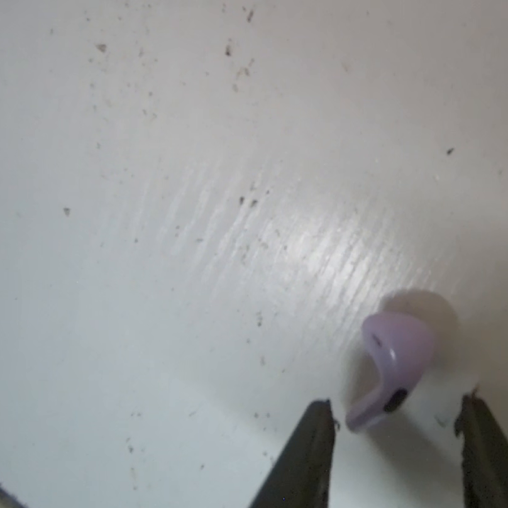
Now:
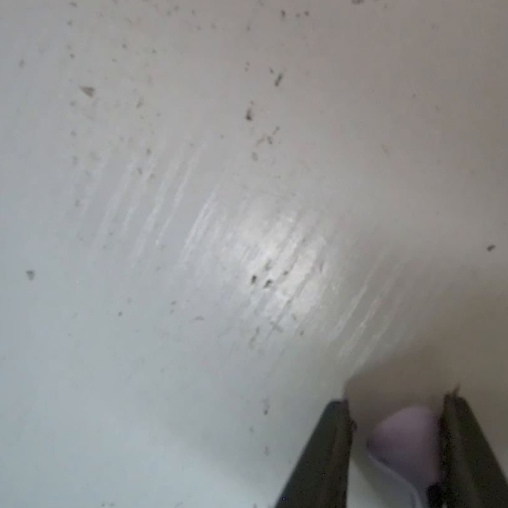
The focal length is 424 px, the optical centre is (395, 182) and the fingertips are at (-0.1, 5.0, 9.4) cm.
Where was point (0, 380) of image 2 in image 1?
[49, 306]
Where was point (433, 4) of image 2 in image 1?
out of view
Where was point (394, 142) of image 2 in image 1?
[353, 60]
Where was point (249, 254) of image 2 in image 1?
[238, 179]
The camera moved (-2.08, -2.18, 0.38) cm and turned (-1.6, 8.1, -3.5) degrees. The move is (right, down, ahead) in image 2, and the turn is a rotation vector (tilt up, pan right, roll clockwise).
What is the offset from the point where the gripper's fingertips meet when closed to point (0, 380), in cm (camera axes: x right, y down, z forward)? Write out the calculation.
In image 1: (49, 306)
Lens distortion: small
Corrected for the turn = (49, 306) rotated by (1.6, -8.1, 3.5) degrees = (-69, 284)
Shift in y = 284 - 380 = -96 px
Pixels from centre = 284 - 182 = 102 px
Depth = (focal length × move down - pixels from centre × move ahead) / shift = (424 × (-2.18) - 102 × 0.38) / (-96) = (-924.32 - 38.76) / (-96) = -963.08 / (-96) = 10.0 cm
Right of the camera ≈ -9.4 cm
Down from the camera ≈ 4.4 cm
From the fingertips = (right, down, depth) - fingertips = (-9.4, 4.4, 10.0) - (-0.1, 5.0, 9.4) = (-9.3, -0.6, 0.6) cm
Would the fingertips close on that exact spot? no
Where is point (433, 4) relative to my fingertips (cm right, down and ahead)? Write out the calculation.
In image 1: out of view, so can't triangulate
Depth by eye ≈ 8.6 cm
Right of the camera ≈ 0.8 cm
Down from the camera ≈ -3.4 cm
From the fingertips = (right, down, depth) - fingertips = (0.8, -3.4, 8.6) - (-0.1, 5.0, 9.4) = (0.9, -8.4, -0.8) cm
Would the fingertips close on that exact spot? no
